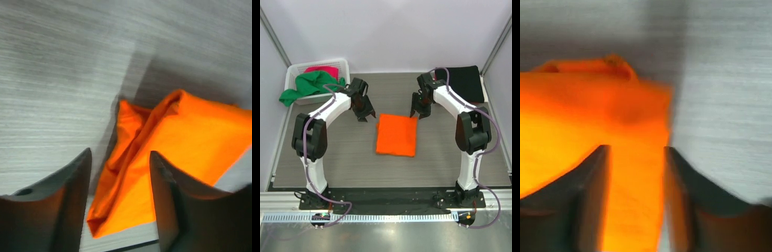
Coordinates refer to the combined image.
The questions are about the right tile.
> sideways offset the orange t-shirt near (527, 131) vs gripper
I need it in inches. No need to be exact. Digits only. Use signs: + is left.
3
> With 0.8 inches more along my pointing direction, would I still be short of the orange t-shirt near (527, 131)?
Yep
